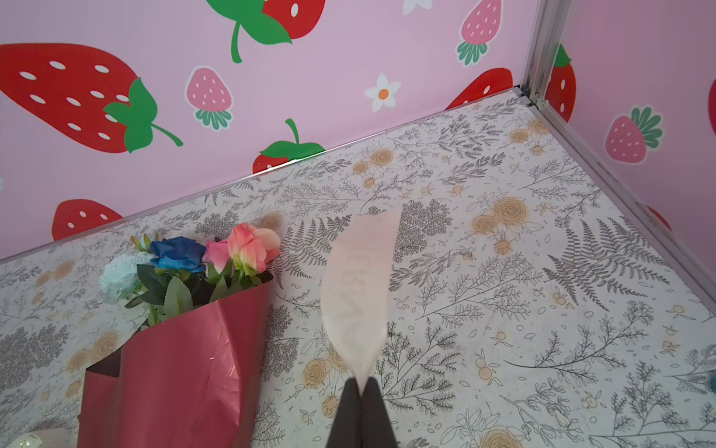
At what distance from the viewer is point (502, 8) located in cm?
45.6

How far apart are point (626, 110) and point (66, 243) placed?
97.3 cm

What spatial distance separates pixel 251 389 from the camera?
0.319m

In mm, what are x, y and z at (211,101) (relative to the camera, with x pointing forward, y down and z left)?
(481, -184, 235)

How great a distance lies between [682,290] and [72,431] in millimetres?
735

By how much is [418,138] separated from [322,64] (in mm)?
194

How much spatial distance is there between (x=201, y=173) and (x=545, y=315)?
0.597m

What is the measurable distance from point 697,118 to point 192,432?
23.40 inches

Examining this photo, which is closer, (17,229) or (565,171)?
(565,171)

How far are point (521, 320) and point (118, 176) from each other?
2.250 ft

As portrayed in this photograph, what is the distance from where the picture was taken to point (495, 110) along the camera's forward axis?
1.682 feet

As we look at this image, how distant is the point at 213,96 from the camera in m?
0.476

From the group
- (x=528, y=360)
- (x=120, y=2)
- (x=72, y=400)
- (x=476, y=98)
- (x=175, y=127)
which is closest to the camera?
(x=528, y=360)

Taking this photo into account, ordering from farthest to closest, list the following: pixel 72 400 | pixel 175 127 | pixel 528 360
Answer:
pixel 175 127, pixel 72 400, pixel 528 360

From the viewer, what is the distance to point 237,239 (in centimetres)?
41.4

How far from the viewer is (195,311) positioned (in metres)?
0.304

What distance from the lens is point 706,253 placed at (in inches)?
13.43

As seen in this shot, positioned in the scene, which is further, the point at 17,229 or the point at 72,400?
the point at 17,229

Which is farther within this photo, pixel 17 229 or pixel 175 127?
pixel 17 229

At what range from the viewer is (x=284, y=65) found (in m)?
0.461

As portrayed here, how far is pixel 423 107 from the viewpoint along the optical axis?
558 millimetres

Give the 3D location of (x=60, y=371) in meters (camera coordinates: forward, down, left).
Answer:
(0.431, 0.200, 0.432)

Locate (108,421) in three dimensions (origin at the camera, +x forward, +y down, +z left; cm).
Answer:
(33.3, 20.9, 28.1)
